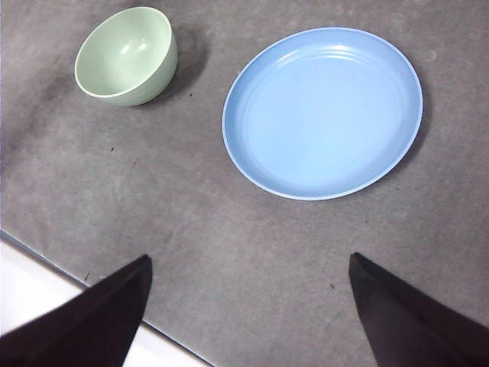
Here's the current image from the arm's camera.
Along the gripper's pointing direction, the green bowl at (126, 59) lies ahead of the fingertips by 399mm.
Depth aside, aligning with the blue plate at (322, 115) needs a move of 77mm to the right and 5mm up.
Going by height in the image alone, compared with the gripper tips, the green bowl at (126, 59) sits higher.
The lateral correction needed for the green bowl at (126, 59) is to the left.
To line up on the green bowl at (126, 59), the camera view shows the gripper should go up.
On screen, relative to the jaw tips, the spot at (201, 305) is lower.
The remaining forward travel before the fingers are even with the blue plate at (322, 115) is 270mm.
